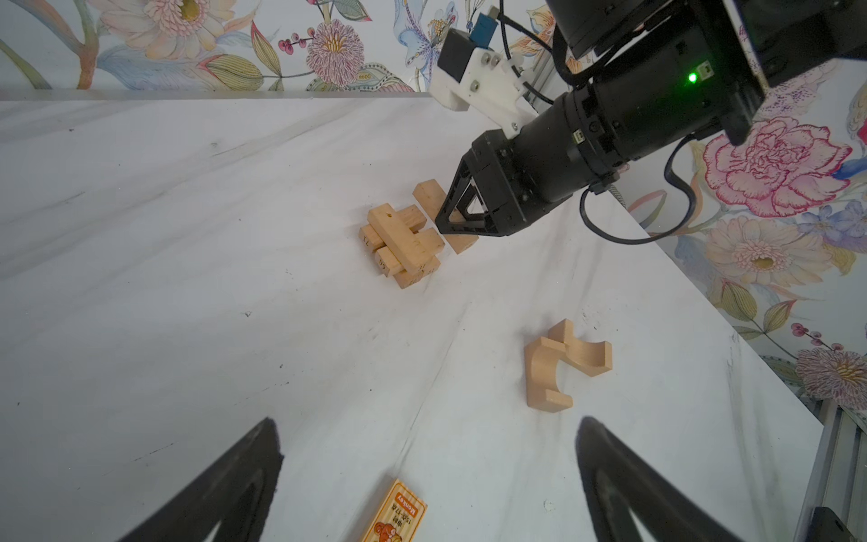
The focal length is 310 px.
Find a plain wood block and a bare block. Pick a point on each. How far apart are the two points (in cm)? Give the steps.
Plain wood block: at (404, 277), depth: about 31.6 cm
Bare block: at (588, 356), depth: about 33.7 cm
Gap in the image plane: about 21.8 cm
Depth gap = 33.7 - 31.6 = 2.1 cm
Distance = sqrt(gap in the image plane^2 + depth gap^2) = sqrt(21.8^2 + 2.1^2) = 21.9 cm
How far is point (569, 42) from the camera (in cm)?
16.8
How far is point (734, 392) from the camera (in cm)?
40.3
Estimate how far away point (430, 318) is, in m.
0.32
